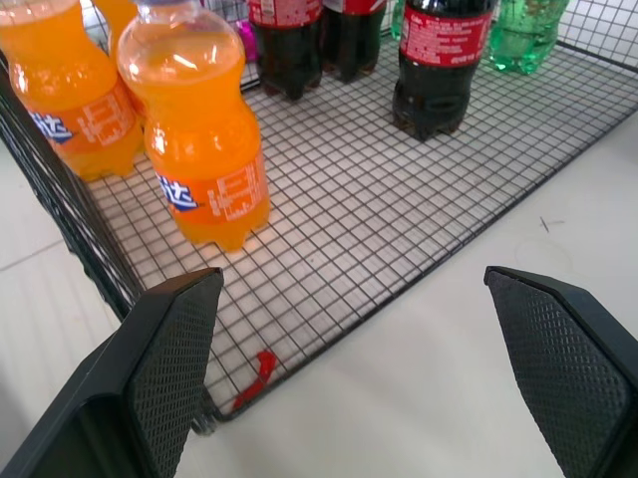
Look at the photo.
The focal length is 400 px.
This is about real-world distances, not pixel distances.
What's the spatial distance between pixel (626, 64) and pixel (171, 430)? around 51.1 cm
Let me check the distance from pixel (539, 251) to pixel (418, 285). around 8.5 cm
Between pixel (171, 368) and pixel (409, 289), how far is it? around 18.4 cm
